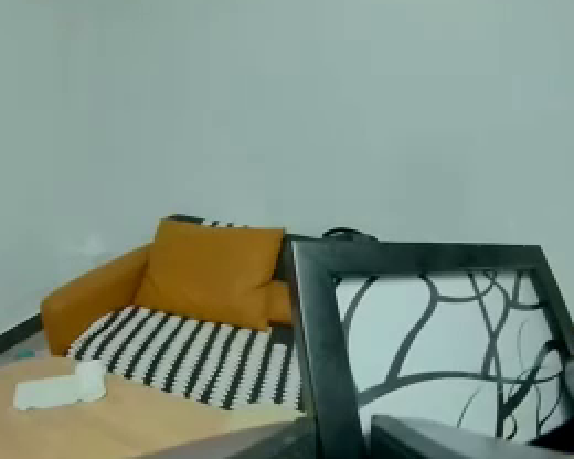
distance camera the spot at pixel (73, 164)
Answer in meters. Roughly is fine. Digits only.
1.55
Please report the distance between the lens and the spot at pixel (80, 296). Answer in meters. Roughly is fine. Digits only.
0.99
Is the gap between the camera and the spot at pixel (296, 292) smaller than 0.28 m? (Y/N)
Y
Depth check: which is nearer the camera, the spot at pixel (360, 305) or the spot at pixel (166, 252)?
spot at pixel (360, 305)
